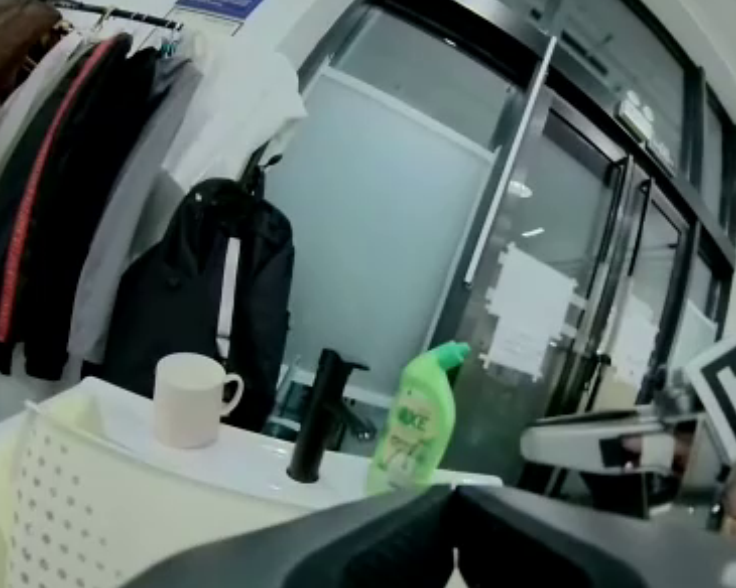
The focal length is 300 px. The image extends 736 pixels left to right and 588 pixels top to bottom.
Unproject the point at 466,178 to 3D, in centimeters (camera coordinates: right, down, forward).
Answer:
(43.2, -54.6, 132.3)

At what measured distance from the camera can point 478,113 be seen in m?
1.39

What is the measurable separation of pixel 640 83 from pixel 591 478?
3126 mm

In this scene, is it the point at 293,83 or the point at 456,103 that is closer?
the point at 293,83

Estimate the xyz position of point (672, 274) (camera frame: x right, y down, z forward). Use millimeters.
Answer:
(2127, -214, 1494)

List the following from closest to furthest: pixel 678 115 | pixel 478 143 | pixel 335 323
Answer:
pixel 335 323 → pixel 478 143 → pixel 678 115

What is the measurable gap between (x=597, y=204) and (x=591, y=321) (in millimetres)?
697

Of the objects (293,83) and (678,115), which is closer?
(293,83)

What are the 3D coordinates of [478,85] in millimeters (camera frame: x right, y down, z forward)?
(519, -1126, 1398)

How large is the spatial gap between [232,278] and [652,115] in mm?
2470

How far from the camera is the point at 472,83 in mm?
1391

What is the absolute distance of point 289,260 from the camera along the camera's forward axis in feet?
2.27

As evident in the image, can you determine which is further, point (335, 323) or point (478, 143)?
point (478, 143)

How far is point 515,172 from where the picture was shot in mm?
1260

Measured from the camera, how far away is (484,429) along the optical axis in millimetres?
1294

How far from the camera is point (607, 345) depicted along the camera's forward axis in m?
1.32

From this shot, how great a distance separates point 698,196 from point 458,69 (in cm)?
207.3

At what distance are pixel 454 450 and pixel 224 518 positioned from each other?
1.25m

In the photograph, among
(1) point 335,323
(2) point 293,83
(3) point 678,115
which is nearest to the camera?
(2) point 293,83

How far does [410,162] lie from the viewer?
1292 millimetres

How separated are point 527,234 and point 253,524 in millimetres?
1471

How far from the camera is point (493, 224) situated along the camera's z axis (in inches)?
47.93

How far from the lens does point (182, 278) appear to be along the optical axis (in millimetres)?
500
